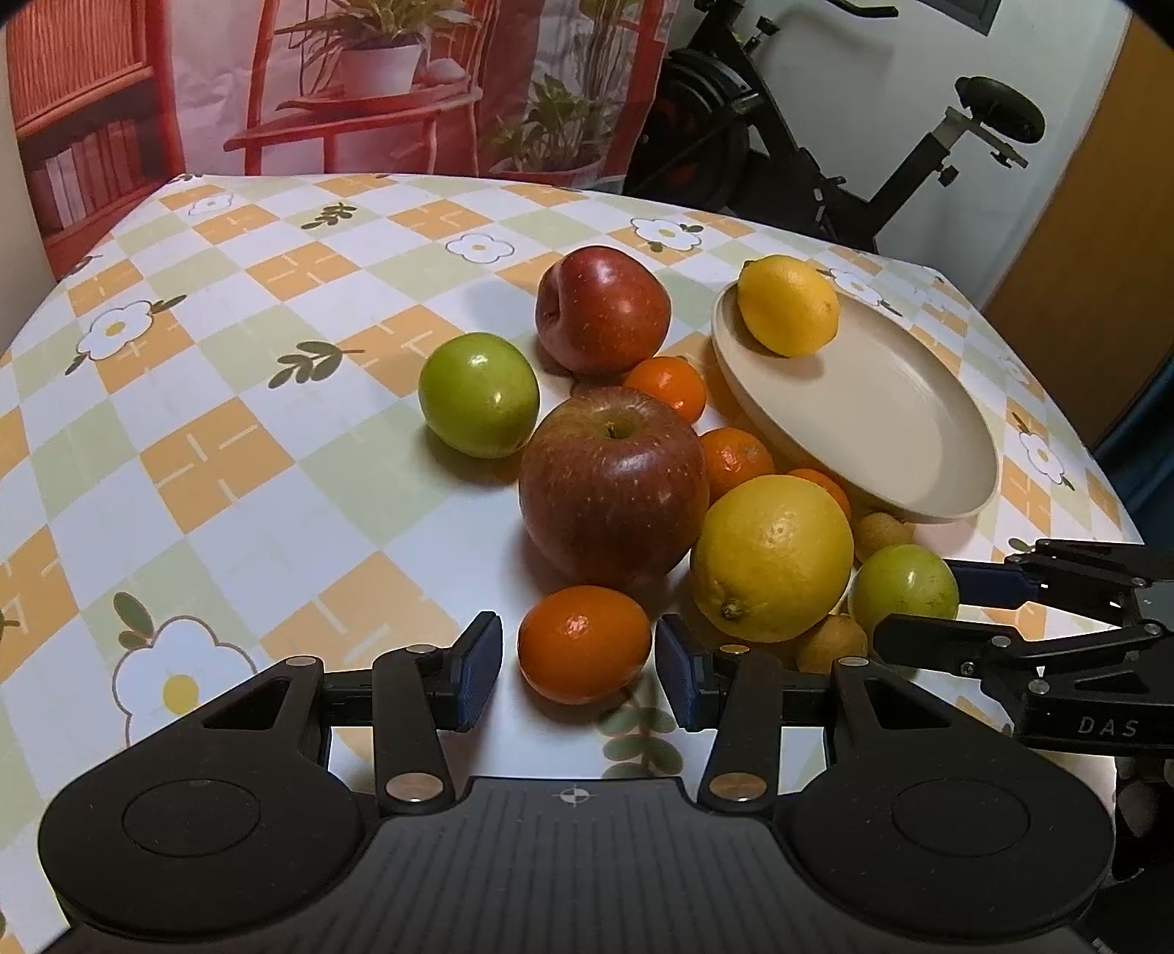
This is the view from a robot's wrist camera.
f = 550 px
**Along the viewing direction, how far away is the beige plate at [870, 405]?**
29.6 centimeters

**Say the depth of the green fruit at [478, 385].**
19.2 centimeters

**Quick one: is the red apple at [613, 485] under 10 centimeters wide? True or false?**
True

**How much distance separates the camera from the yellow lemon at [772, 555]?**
15.7 centimeters

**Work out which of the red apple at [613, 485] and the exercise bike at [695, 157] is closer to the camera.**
The red apple

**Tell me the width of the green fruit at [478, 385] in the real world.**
4.5 centimeters

